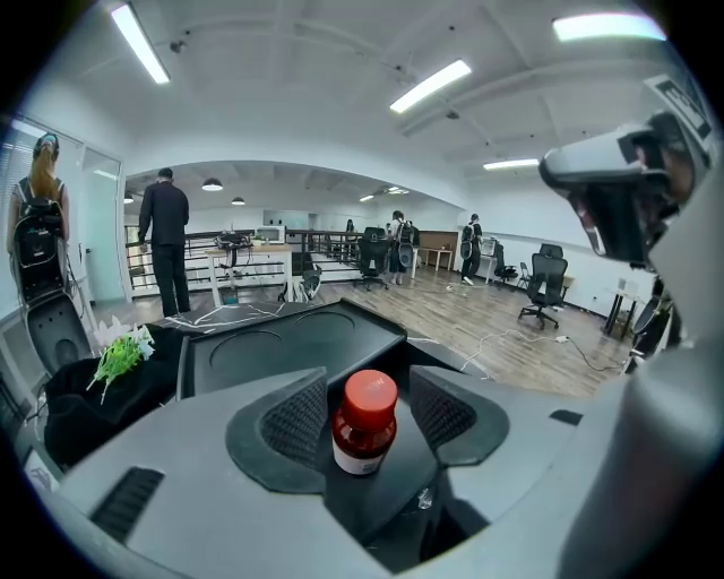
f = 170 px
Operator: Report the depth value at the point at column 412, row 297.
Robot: Approx. 2.72 m.
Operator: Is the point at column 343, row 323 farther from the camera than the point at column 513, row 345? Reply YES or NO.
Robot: NO.
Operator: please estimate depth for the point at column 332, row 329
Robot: Approx. 0.22 m.
